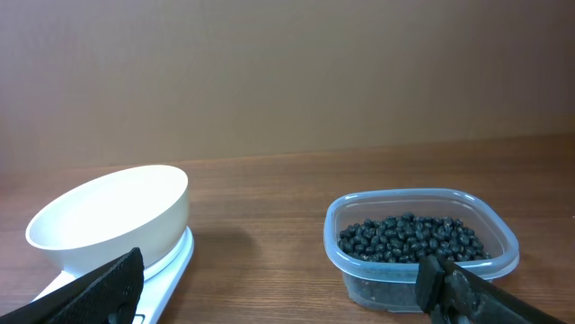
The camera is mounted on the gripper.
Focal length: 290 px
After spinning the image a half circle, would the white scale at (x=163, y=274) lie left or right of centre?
right
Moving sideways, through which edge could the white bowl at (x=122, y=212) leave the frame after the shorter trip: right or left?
left
